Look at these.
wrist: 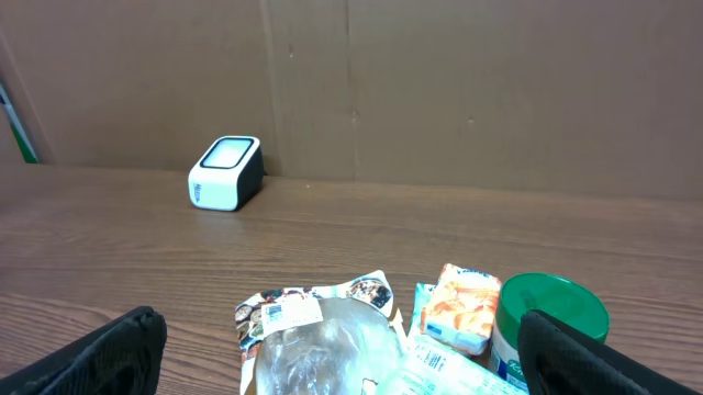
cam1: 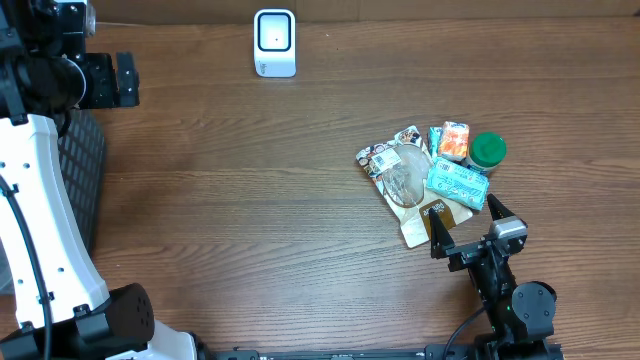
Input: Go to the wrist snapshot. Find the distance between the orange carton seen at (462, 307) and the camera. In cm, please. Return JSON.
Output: {"estimate_cm": 28.6}
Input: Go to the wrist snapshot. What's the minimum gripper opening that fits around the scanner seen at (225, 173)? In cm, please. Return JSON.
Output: {"estimate_cm": 12.5}
